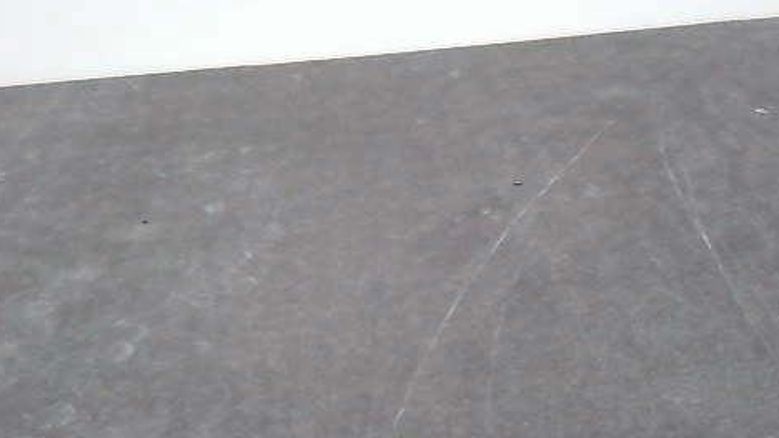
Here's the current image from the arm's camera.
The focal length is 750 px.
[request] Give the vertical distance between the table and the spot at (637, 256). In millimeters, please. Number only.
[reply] 0
